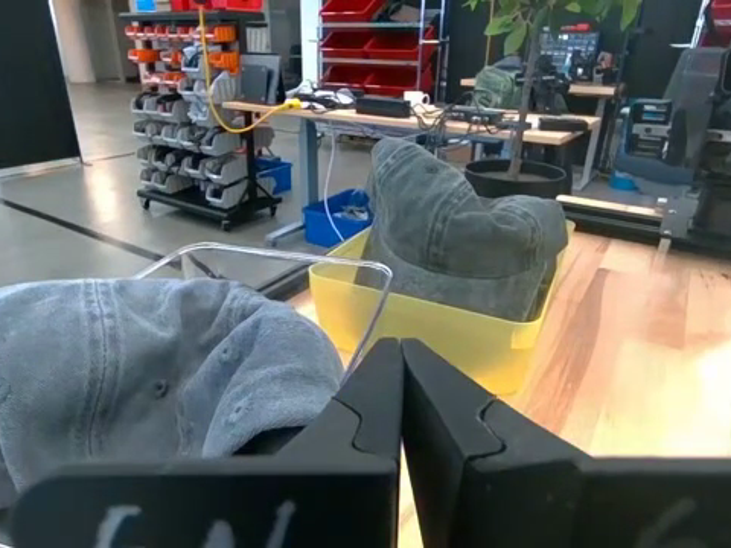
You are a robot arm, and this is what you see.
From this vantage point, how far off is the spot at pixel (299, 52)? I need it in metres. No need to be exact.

5.42 m

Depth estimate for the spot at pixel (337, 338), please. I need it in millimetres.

417 mm

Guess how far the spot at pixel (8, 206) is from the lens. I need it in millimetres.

3589 mm

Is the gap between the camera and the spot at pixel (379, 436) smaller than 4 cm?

no

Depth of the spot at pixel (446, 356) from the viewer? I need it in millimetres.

373 mm

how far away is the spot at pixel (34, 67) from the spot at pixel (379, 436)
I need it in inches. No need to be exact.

213 in

